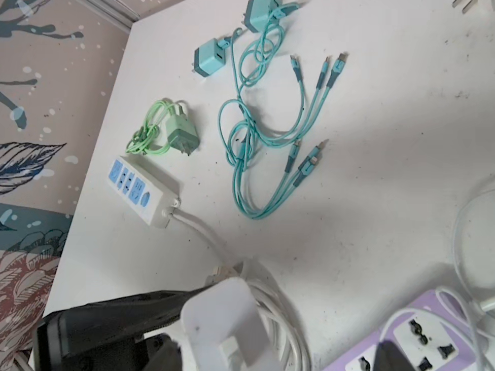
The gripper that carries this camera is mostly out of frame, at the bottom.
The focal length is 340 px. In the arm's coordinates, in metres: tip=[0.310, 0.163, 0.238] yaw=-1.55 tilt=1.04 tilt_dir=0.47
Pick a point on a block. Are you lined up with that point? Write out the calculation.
Block: pixel (231, 337)
Where the gripper would land if lowered vertically: (440, 337)
Gap right in the image ≈ -0.034 m
Gap up in the image ≈ 0.004 m
Image right, in the arm's axes = (cos(yaw), sin(yaw)) = (cos(-1.55), sin(-1.55)) = (0.021, -1.000)
Image up, in the arm's axes = (-sin(yaw), cos(yaw)) = (1.000, 0.021)
Move = gap right × image right + gap up × image up = -0.034 × (0.021, -1.000) + 0.004 × (1.000, 0.021) = (0.003, 0.034) m
New position = tip + move = (0.310, 0.163) + (0.003, 0.034) = (0.313, 0.197) m
Distance to move = √(0.003² + 0.034²) = 0.034 m
Lined up (within 0.02 m)? 0.034 ≥ 0.02, so no
